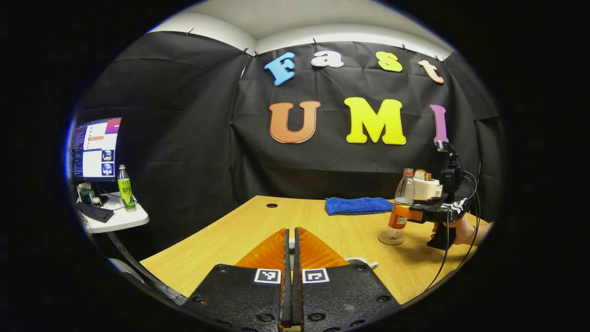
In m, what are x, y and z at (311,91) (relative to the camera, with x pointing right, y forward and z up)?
(0.102, 0.775, 0.521)

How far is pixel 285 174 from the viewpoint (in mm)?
785

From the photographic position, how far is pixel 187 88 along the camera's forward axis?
0.519 metres

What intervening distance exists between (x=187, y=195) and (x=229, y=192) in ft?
0.928

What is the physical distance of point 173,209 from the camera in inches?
19.91

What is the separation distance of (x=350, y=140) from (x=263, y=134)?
48.8cm

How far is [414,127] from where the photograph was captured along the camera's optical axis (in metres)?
0.572

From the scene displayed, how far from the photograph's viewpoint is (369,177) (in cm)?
65.7

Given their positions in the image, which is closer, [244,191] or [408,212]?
[408,212]

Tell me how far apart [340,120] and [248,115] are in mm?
566

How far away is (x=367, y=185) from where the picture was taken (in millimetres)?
665

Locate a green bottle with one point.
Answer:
[123, 186]

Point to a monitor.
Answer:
[94, 148]

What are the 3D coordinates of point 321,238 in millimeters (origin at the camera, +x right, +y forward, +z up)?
(74, 354, -220)

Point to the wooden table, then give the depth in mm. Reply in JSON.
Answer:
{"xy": [239, 235], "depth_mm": 340}

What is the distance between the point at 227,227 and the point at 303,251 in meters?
0.369

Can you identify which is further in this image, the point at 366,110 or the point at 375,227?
the point at 366,110

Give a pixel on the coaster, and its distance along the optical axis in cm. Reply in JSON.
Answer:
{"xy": [391, 238], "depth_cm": 29.5}

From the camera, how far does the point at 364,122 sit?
666 mm

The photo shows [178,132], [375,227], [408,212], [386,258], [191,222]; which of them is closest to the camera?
[386,258]

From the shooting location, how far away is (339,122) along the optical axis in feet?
2.326
